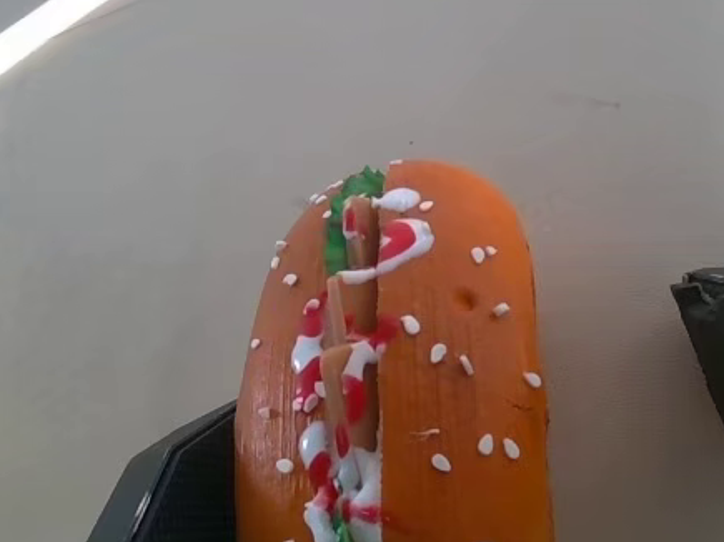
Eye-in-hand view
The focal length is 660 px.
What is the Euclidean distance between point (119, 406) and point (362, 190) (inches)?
About 3.3 inches.
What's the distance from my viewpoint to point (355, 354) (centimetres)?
About 7.9 centimetres.
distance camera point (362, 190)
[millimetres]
About 95 millimetres.
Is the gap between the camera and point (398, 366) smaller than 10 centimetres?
Yes.
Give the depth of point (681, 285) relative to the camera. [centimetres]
About 8.9 centimetres.
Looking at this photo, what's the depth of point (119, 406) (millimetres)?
About 145 millimetres.
